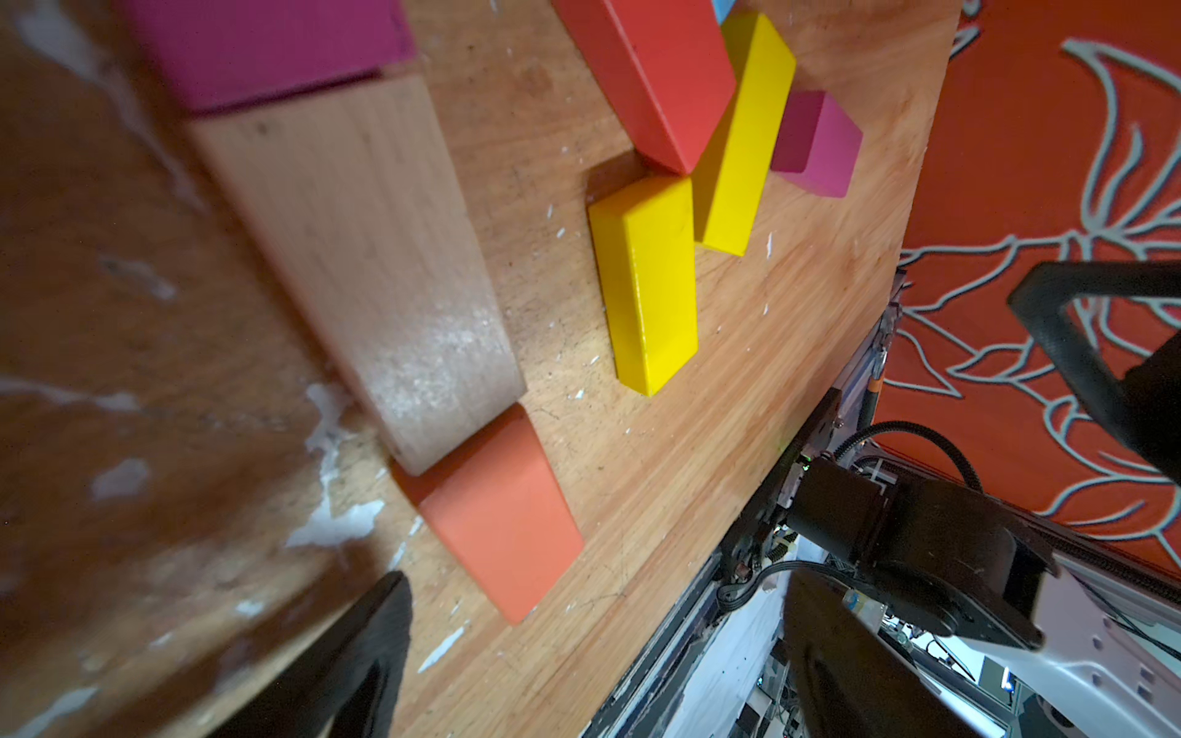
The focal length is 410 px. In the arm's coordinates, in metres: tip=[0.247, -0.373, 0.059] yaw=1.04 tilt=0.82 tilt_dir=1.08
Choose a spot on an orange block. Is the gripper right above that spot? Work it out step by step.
Orange block: pixel (489, 500)
Going straight down, the gripper lands at: (529, 529)
Error right in the picture ≈ -0.010 m
Error up in the picture ≈ 0.016 m
Picture right, in the arm's axes = (cos(yaw), sin(yaw)) = (cos(1.04), sin(1.04)) = (0.506, 0.862)
Picture up, in the arm's axes = (-sin(yaw), cos(yaw)) = (-0.862, 0.506)
Move = error right · picture right + error up · picture up = -0.010 · (0.506, 0.862) + 0.016 · (-0.862, 0.506) = (-0.019, -0.001) m
Target = tip + move = (0.247, -0.373) + (-0.019, -0.001) = (0.228, -0.374) m
Length of the move = √((-0.019)² + (-0.001)²) = 0.019 m
Lined up (within 0.02 m)? 0.019 < 0.02, so yes
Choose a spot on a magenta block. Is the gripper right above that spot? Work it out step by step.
Magenta block: pixel (235, 52)
Going straight down, the gripper lands at: (529, 529)
Error right in the picture ≈ -0.033 m
Error up in the picture ≈ 0.096 m
Picture right, in the arm's axes = (cos(yaw), sin(yaw)) = (cos(1.04), sin(1.04)) = (0.506, 0.862)
Picture up, in the arm's axes = (-sin(yaw), cos(yaw)) = (-0.862, 0.506)
Move = error right · picture right + error up · picture up = -0.033 · (0.506, 0.862) + 0.096 · (-0.862, 0.506) = (-0.099, 0.020) m
Target = tip + move = (0.247, -0.373) + (-0.099, 0.020) = (0.148, -0.353) m
Length of the move = √((-0.099)² + 0.020²) = 0.101 m
Lined up (within 0.02 m)? 0.101 ≥ 0.02, so no
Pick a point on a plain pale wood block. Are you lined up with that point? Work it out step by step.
Plain pale wood block: pixel (334, 170)
Going straight down, the gripper lands at: (529, 529)
Error right in the picture ≈ -0.026 m
Error up in the picture ≈ 0.084 m
Picture right, in the arm's axes = (cos(yaw), sin(yaw)) = (cos(1.04), sin(1.04)) = (0.506, 0.862)
Picture up, in the arm's axes = (-sin(yaw), cos(yaw)) = (-0.862, 0.506)
Move = error right · picture right + error up · picture up = -0.026 · (0.506, 0.862) + 0.084 · (-0.862, 0.506) = (-0.086, 0.020) m
Target = tip + move = (0.247, -0.373) + (-0.086, 0.020) = (0.161, -0.353) m
Length of the move = √((-0.086)² + 0.020²) = 0.088 m
Lined up (within 0.02 m)? 0.088 ≥ 0.02, so no
